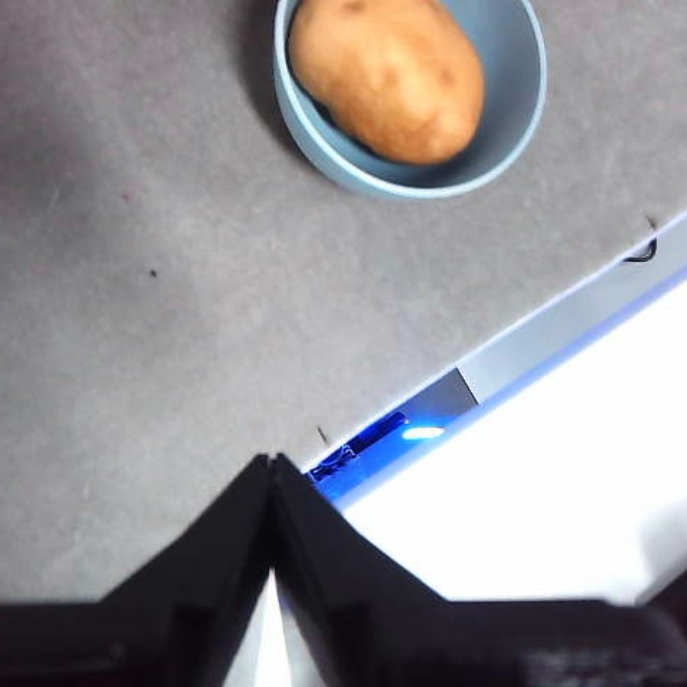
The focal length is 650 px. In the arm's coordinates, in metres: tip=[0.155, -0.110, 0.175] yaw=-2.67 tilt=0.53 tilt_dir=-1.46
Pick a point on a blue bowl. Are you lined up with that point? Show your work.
Blue bowl: at (513, 120)
Spot straight below the gripper: (197, 461)
Gap right in the image ≈ 0.134 m
Gap up in the image ≈ 0.147 m
Image right, in the arm's axes = (cos(yaw), sin(yaw)) = (cos(-2.67), sin(-2.67)) = (-0.891, -0.454)
Image up, in the arm's axes = (-sin(yaw), cos(yaw)) = (0.454, -0.891)
Move = gap right · image right + gap up · image up = 0.134 · (-0.891, -0.454) + 0.147 · (0.454, -0.891) = (-0.053, -0.192) m
Target = tip + move = (0.155, -0.110) + (-0.053, -0.192) = (0.102, -0.302) m
Length of the move = √((-0.053)² + (-0.192)²) = 0.199 m
Lined up (within 0.02 m)? 0.199 ≥ 0.02, so no
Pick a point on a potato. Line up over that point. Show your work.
Potato: at (387, 75)
Spot straight below the gripper: (197, 461)
Gap right in the image ≈ 0.072 m
Gap up in the image ≈ 0.159 m
Image right, in the arm's axes = (cos(yaw), sin(yaw)) = (cos(-2.67), sin(-2.67)) = (-0.891, -0.454)
Image up, in the arm's axes = (-sin(yaw), cos(yaw)) = (0.454, -0.891)
Move = gap right · image right + gap up · image up = 0.072 · (-0.891, -0.454) + 0.159 · (0.454, -0.891) = (0.008, -0.174) m
Target = tip + move = (0.155, -0.110) + (0.008, -0.174) = (0.163, -0.284) m
Length of the move = √(0.008² + (-0.174)²) = 0.174 m
Lined up to begin with (within 0.02 m)? 0.174 ≥ 0.02, so no
